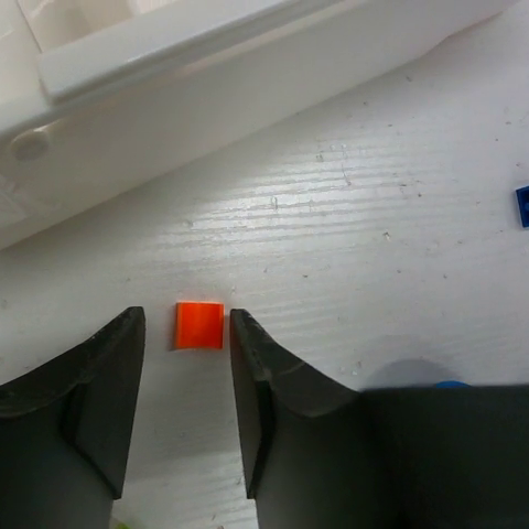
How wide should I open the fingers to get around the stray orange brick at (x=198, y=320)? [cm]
Approximately 1.6 centimeters.

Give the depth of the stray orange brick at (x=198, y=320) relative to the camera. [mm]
Approximately 151 millimeters.

